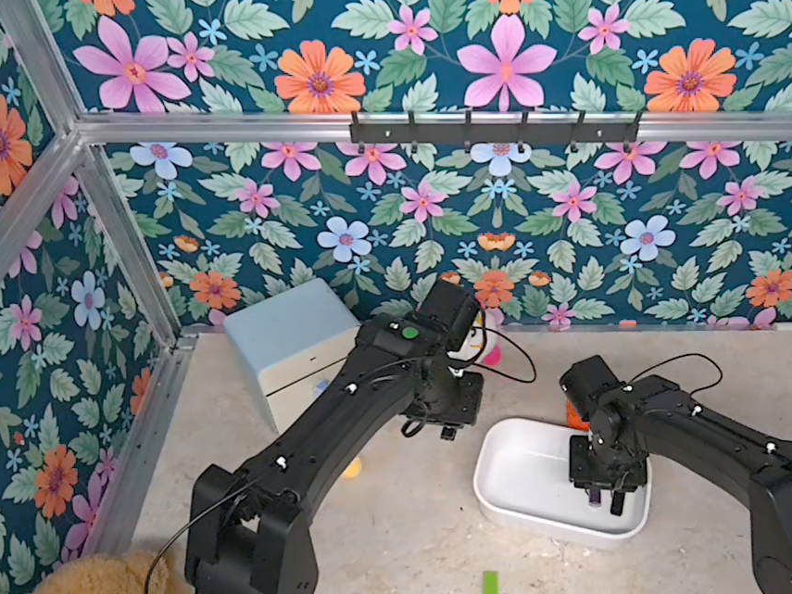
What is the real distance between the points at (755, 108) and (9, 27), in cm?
97.7
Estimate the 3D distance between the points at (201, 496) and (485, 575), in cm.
49.9
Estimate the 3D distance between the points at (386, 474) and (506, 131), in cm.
52.9
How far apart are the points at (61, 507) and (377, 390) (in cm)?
63.0
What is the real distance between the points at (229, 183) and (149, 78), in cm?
17.4
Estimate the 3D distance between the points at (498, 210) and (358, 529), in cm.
54.1
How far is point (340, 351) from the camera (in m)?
1.04
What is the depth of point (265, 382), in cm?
97.4
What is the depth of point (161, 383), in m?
1.22
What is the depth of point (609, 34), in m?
0.87
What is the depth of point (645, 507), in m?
0.93
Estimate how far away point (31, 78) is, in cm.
88.3
